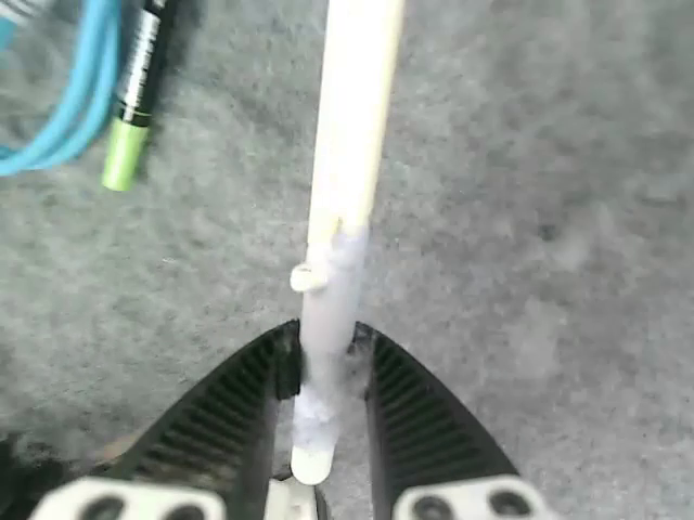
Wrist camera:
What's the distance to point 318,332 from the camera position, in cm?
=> 12.1 cm
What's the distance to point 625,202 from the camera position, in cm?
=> 18.1 cm
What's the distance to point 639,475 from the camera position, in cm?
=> 24.0 cm
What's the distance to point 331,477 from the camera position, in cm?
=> 24.4 cm
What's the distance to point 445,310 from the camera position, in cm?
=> 20.3 cm
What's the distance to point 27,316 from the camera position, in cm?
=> 21.1 cm
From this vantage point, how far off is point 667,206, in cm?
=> 18.1 cm
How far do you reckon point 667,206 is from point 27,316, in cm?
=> 26.2 cm
